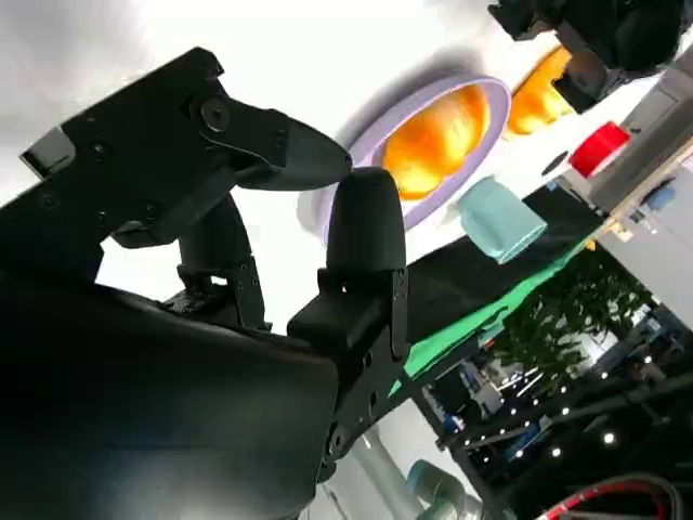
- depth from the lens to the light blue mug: 21 inches
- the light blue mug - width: 3 inches
